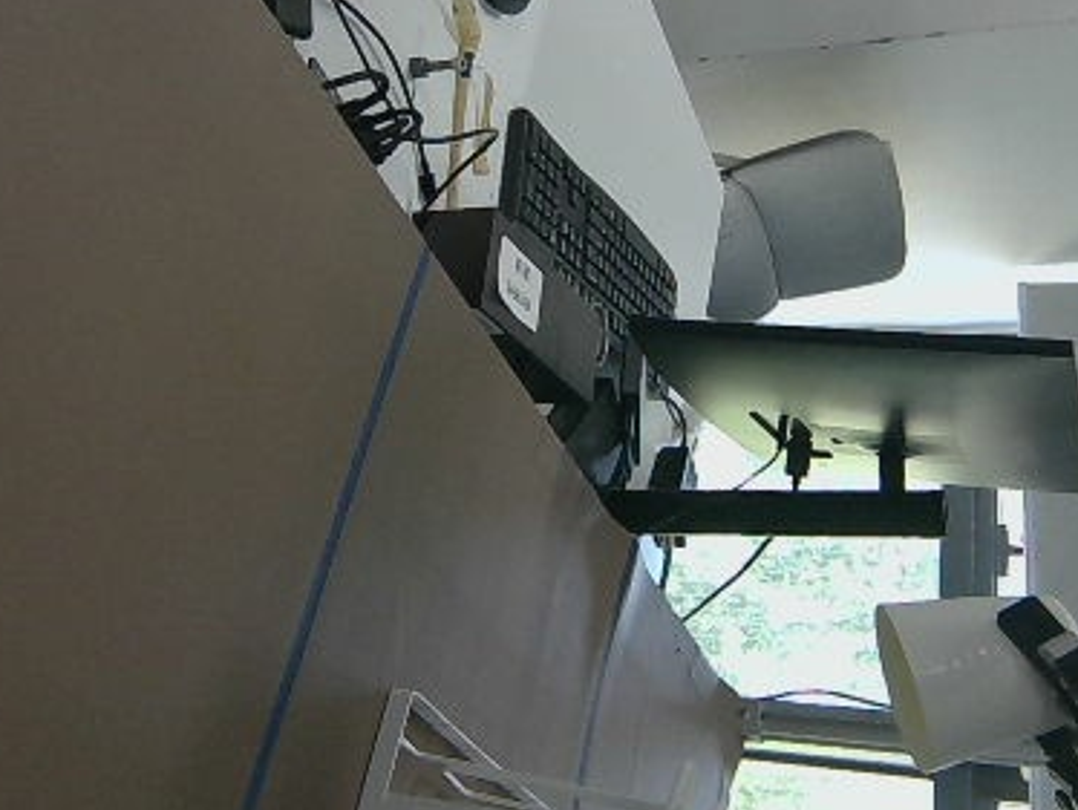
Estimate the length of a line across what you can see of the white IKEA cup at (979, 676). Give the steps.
Real span ≈ 6.9 cm
Edge pixels: (888, 691), (1030, 668)
Apparent span = √((1030 − 888)² + (691 − 668)²) = 144 px
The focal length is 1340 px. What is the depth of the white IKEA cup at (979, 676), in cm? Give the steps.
Distance from the camera = focal length × real span ÷ apparent span = 1340 × 6.9 ÷ 144 = 64.2 cm
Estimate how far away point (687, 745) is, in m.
1.21
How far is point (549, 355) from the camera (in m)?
1.06
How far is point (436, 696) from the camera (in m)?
0.79
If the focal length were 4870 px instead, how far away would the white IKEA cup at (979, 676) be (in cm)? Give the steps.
Distance from the camera = focal length × real span ÷ apparent span = 4870 × 6.9 ÷ 144 = 233.4 cm
